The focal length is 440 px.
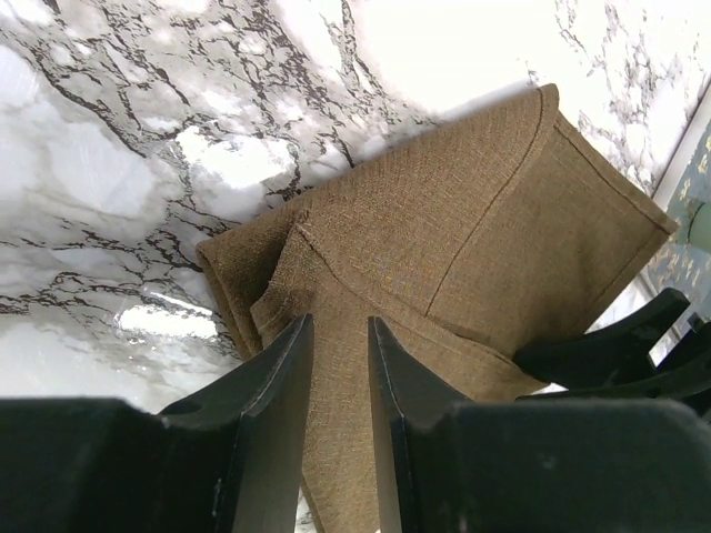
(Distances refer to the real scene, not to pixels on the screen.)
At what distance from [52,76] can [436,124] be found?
160mm

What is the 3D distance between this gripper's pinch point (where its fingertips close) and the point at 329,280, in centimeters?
5.1

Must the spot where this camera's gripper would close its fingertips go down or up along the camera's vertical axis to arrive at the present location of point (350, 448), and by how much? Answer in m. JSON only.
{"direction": "down", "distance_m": 0.078}

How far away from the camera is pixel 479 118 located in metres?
0.225

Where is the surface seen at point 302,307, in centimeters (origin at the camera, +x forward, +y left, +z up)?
(19.1, 2.4, -1.5)

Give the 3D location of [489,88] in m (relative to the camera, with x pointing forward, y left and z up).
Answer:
(0.234, -0.071, 0.099)

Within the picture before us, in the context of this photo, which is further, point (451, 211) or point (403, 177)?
point (451, 211)

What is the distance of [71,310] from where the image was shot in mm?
145

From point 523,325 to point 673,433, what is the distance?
1.033 feet

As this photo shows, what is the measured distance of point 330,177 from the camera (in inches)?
7.50

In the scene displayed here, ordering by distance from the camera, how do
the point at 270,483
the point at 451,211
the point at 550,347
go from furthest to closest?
1. the point at 550,347
2. the point at 451,211
3. the point at 270,483

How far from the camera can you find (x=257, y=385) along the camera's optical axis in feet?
0.283

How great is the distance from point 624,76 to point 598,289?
16.8cm

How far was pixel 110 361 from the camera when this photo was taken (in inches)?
6.20

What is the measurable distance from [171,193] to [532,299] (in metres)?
0.265

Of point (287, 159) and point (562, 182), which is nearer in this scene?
point (287, 159)

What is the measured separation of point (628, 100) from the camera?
1.091ft

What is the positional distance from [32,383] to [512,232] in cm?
25.7

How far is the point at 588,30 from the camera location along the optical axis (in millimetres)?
274

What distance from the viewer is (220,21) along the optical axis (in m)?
0.145

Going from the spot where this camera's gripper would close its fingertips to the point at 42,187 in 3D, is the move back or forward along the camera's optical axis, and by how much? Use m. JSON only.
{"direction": "back", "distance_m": 0.019}

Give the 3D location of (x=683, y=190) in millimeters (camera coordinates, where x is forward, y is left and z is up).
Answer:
(452, -342, 86)

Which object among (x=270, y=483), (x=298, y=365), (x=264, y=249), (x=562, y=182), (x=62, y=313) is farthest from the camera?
(x=562, y=182)

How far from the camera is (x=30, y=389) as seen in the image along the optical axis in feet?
0.474

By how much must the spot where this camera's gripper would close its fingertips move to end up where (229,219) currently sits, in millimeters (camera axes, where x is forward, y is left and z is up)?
(20, 44, 39)

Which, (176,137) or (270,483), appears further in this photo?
(176,137)

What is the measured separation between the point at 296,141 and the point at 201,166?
0.130 ft
